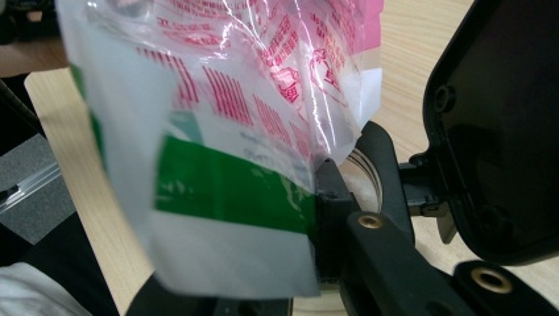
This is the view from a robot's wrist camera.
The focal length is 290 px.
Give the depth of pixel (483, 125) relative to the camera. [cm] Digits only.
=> 9
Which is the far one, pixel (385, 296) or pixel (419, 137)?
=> pixel (419, 137)
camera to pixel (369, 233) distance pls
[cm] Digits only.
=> 6
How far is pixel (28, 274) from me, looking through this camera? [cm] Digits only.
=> 26
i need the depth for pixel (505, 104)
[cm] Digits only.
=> 8
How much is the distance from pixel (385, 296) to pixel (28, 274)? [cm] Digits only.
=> 34
